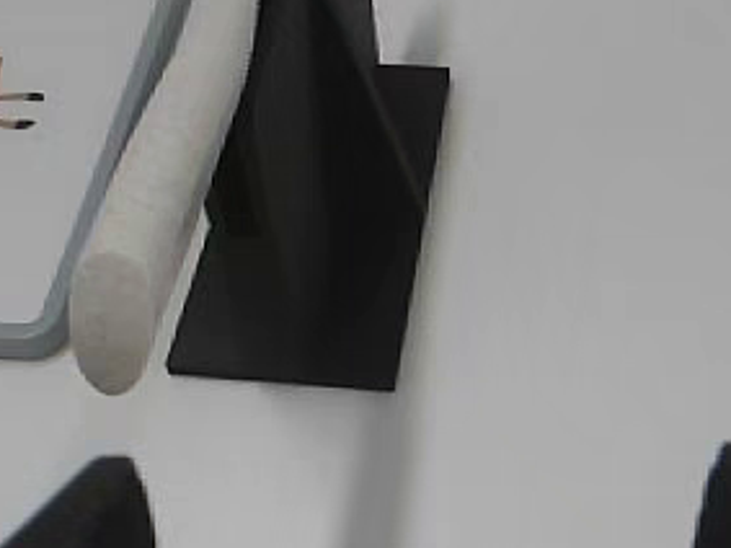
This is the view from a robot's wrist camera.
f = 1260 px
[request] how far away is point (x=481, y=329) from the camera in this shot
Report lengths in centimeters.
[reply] 43.5 cm
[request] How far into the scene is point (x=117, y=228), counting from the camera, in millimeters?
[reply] 277 mm
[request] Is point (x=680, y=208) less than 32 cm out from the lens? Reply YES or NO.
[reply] NO
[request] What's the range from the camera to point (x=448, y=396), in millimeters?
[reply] 419 mm
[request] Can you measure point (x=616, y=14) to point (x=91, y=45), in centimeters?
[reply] 22.0 cm
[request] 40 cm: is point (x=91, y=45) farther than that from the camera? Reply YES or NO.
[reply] YES
